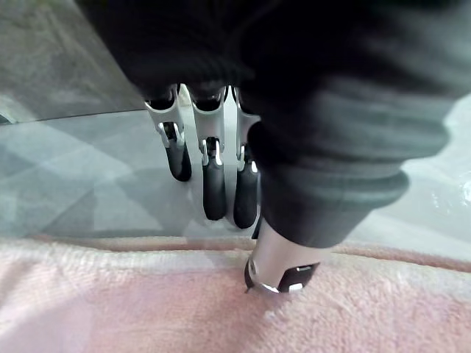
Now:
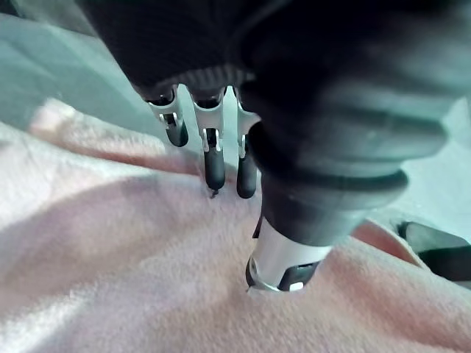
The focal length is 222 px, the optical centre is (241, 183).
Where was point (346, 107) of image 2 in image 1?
on the gripper
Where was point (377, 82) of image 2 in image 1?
on the gripper
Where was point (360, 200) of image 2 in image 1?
on the gripper
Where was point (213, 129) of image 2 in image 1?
moved
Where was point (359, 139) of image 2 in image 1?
on the gripper
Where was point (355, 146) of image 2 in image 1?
on the gripper
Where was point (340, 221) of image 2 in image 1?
on the gripper
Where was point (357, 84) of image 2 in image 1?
on the gripper
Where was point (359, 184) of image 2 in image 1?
on the gripper
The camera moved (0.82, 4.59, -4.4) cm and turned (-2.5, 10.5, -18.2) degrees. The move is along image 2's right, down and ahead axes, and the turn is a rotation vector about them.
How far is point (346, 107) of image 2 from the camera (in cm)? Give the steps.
Same point in image 1: it moves with the camera, so can't triangulate
Estimated depth ≈ 4.7 cm
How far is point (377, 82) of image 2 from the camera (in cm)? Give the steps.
Same point in image 1: it moves with the camera, so can't triangulate
Estimated depth ≈ 4.3 cm
